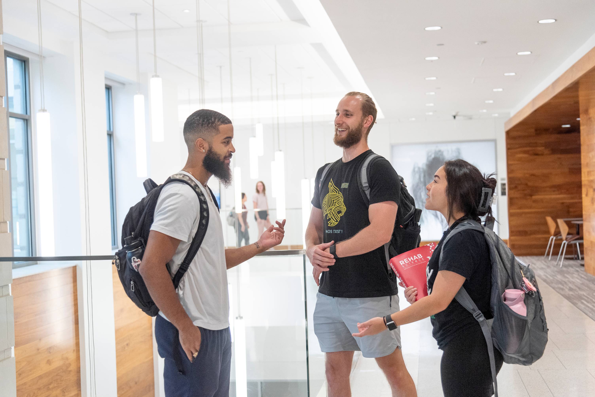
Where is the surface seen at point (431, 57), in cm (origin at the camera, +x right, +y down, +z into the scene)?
(179, -188, 695)

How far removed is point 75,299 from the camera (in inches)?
136

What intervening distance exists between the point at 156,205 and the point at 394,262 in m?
0.85

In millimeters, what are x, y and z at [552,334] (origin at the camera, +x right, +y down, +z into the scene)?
(2466, 1317, 5039)

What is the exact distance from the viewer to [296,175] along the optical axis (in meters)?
15.2

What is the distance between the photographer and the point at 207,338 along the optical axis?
1711 mm

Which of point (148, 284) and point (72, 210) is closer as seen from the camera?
point (148, 284)

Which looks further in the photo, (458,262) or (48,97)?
(48,97)

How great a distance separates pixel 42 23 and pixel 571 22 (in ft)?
19.2

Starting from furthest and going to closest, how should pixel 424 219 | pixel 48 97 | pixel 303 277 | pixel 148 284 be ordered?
pixel 424 219 > pixel 48 97 > pixel 303 277 > pixel 148 284

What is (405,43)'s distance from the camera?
6211 millimetres

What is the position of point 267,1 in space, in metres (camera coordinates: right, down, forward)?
(-0.33, -2.18, 5.78)

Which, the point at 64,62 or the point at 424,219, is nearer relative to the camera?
the point at 64,62

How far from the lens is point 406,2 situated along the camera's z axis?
4816 mm

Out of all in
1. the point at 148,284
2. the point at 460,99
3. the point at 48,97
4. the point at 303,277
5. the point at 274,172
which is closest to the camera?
the point at 148,284

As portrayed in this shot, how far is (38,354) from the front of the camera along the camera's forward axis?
3.72m

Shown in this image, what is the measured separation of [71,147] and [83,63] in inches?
44.2

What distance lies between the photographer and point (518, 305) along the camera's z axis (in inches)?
63.3

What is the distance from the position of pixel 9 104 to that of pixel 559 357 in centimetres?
628

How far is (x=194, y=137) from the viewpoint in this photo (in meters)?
1.78

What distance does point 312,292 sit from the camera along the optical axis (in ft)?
10.2

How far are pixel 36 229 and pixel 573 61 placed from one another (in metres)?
7.33

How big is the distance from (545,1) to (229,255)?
4.37 m
